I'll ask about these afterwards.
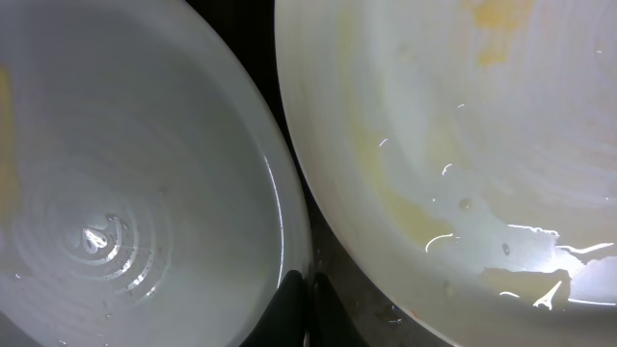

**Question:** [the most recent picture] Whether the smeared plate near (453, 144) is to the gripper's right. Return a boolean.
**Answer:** true

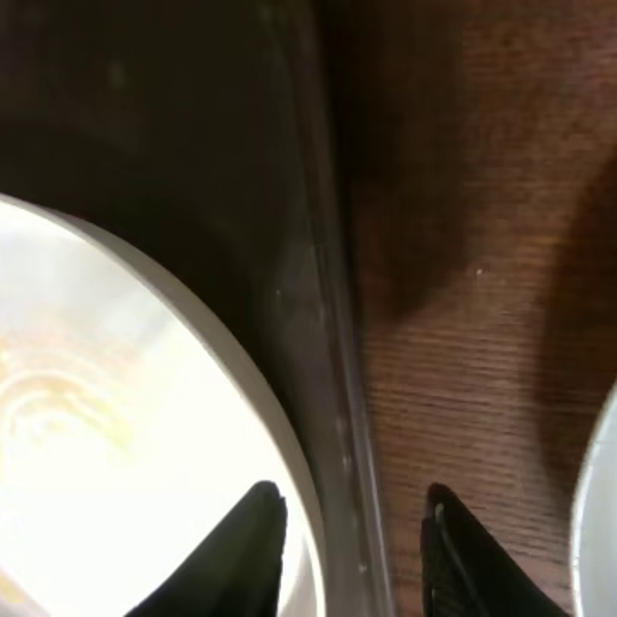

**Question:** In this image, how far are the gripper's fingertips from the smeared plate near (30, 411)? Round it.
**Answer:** 5 in.

